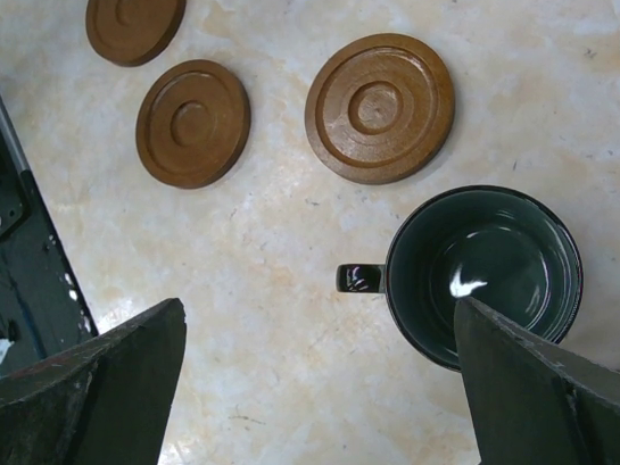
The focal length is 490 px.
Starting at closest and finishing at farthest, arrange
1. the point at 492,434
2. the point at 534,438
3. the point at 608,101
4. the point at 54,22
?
the point at 534,438 → the point at 492,434 → the point at 608,101 → the point at 54,22

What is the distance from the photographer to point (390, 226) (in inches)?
13.66

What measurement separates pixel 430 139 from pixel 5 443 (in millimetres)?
305

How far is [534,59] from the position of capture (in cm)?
32.1

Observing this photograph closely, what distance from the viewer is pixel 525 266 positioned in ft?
0.956

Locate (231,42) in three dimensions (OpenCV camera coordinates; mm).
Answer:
(-66, -161, 422)

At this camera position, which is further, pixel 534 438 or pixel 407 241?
pixel 407 241

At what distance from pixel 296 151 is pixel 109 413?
30.6 cm

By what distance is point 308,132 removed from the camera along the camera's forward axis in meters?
0.371

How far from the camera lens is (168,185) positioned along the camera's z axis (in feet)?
1.413

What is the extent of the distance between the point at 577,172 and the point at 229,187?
0.256 m

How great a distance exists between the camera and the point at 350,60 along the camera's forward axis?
1.194 feet

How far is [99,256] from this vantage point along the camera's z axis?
17.82 inches

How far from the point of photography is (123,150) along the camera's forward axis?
45.6 cm

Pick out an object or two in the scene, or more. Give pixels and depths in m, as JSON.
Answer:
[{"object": "coasters", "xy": [380, 107], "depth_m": 0.353}, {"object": "dark green cup", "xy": [484, 263], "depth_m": 0.301}]

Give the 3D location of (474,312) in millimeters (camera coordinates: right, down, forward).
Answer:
(44, 21, 129)

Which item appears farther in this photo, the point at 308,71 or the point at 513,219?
the point at 308,71

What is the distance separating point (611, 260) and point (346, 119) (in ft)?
0.652
